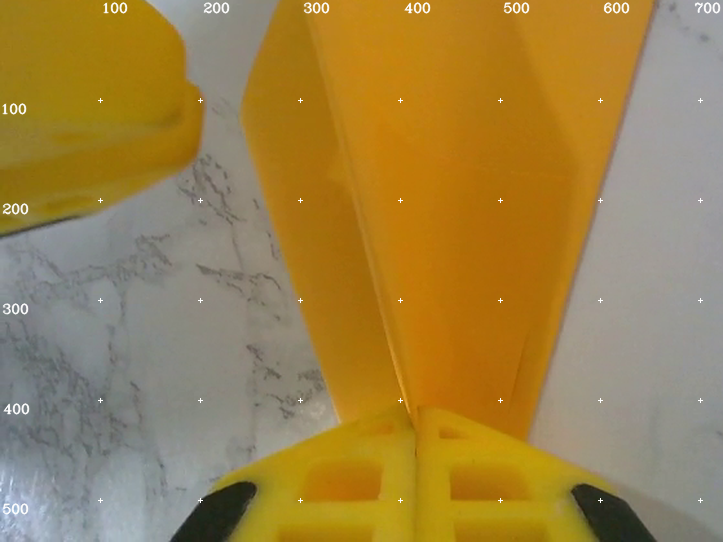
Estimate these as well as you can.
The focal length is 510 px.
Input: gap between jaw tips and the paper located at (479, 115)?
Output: My estimate: 6.5 centimeters.
